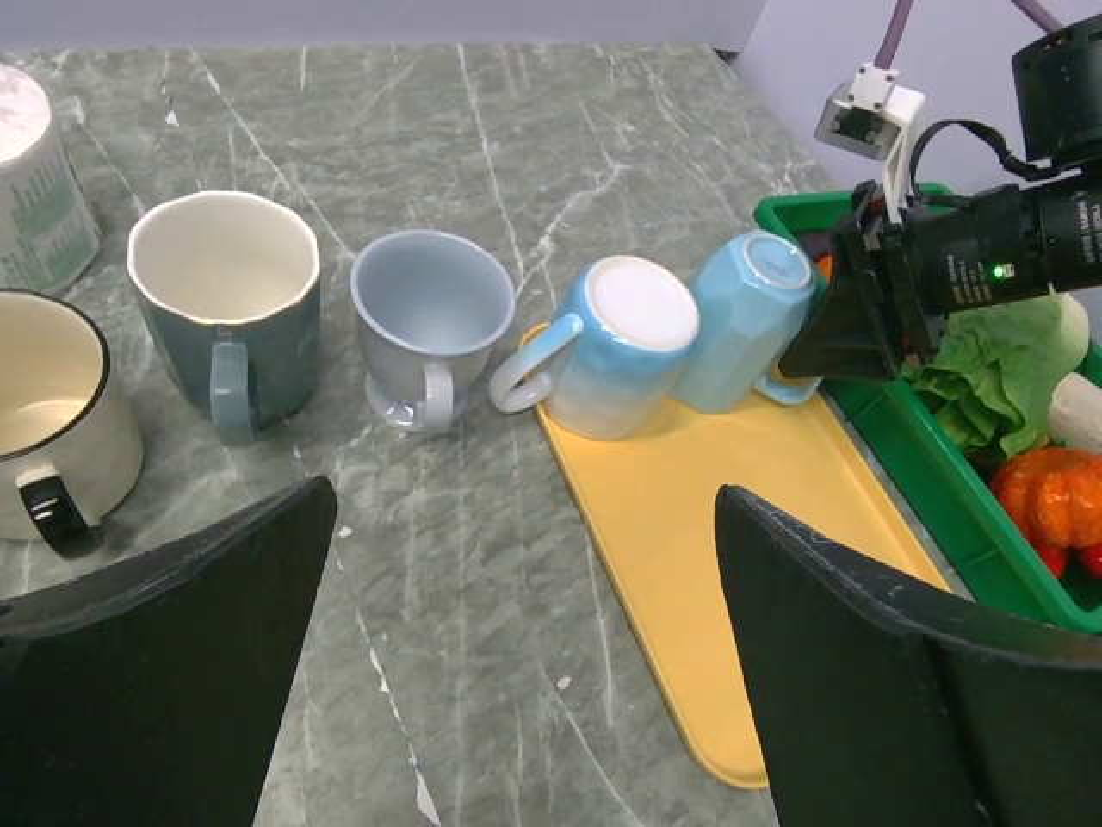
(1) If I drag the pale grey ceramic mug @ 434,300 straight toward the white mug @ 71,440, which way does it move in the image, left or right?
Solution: left
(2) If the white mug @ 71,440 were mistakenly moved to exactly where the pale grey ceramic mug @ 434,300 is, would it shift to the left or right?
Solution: right
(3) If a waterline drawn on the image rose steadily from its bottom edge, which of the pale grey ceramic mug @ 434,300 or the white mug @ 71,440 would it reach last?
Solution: the pale grey ceramic mug
